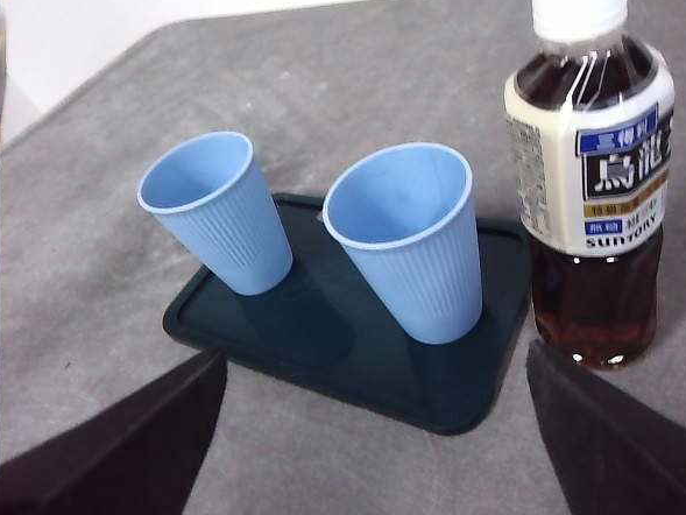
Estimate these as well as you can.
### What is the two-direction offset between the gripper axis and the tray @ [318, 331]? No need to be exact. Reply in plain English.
The gripper should go 40 millimeters to the left and 123 millimeters down.

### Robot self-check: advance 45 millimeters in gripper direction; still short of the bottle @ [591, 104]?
Yes.

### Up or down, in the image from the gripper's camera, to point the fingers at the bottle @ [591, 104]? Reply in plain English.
Should be up.

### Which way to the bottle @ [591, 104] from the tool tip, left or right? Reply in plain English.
For the bottle @ [591, 104], it's right.

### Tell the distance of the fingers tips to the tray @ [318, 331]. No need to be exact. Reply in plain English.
Roughly 247 millimeters.

